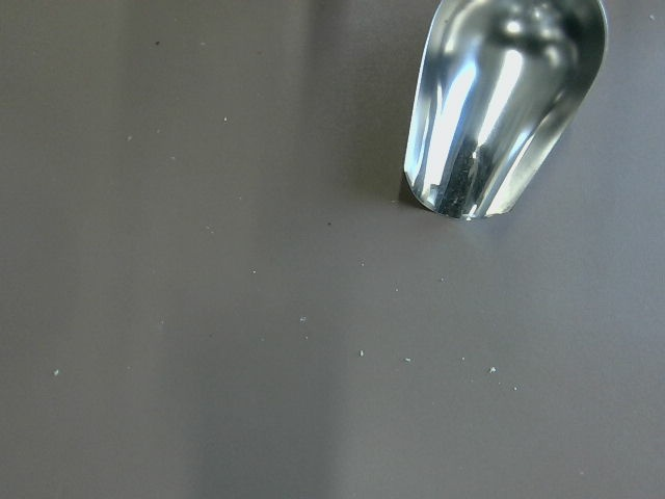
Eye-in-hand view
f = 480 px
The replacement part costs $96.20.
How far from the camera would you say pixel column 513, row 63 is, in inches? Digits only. 11.2
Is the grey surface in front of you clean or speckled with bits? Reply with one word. Speckled
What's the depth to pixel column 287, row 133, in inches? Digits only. 12.3
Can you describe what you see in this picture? A shiny metal scoop lies at the upper right of a plain dark grey surface scattered with tiny pale crumbs or specks.
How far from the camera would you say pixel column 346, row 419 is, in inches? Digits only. 11.8
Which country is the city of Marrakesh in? Marrakesh is in Morocco.
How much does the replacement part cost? $96.20
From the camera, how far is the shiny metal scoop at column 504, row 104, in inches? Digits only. 11.1
